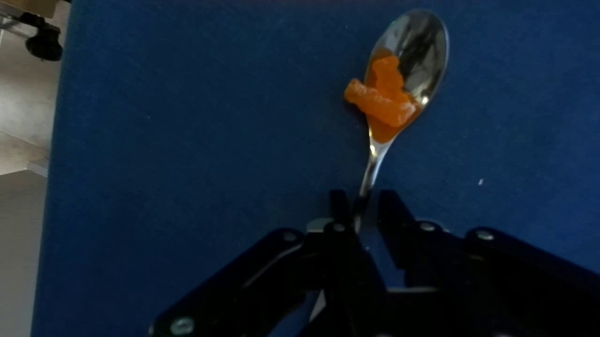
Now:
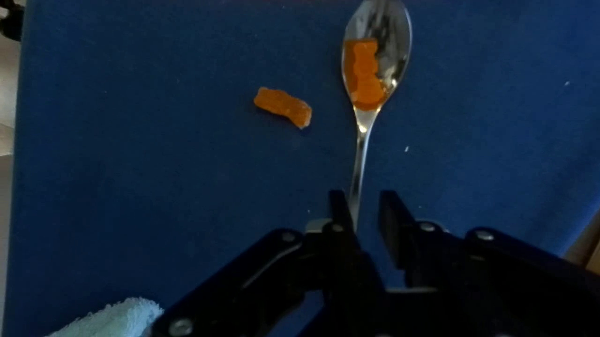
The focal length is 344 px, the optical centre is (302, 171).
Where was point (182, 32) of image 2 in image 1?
[236, 54]
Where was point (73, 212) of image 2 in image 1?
[108, 247]
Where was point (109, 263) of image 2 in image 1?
[145, 304]
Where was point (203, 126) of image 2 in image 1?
[255, 155]
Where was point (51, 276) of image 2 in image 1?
[81, 316]
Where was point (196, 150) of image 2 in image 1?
[245, 182]
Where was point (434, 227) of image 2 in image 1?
on the gripper
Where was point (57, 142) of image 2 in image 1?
[95, 172]
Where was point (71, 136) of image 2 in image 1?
[110, 165]
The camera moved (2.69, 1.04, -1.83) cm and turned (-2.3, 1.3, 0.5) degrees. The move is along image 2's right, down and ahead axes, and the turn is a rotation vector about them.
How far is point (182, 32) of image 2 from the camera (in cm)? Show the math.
Match in image 1: (236, 54)
Lens distortion: small
Corrected for the turn = (236, 54) rotated by (2.3, -1.3, -0.5) degrees = (226, 38)
Parallax in x = 226 - 182 = 44 px
Pixels from centre = 226 - 302 = -76 px
Depth = (focal length * move right - pixels from centre * move ahead) / parallax = (344 * 2.69 - (-76) * (-1.83)) / 44 = (925.36 - 139.08) / 44 = 786.28 / 44 = 17.9 cm
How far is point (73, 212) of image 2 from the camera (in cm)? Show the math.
Match in image 1: (108, 247)
Lens distortion: small
Corrected for the turn = (108, 247) rotated by (2.3, -1.3, -0.5) degrees = (100, 235)
Parallax in x = 100 - 73 = 27 px
Pixels from centre = 100 - 302 = -202 px
Depth = (focal length * move right - pixels from centre * move ahead) / parallax = (344 * 2.69 - (-202) * (-1.83)) / 27 = (925.36 - 369.66) / 27 = 555.7 / 27 = 20.6 cm
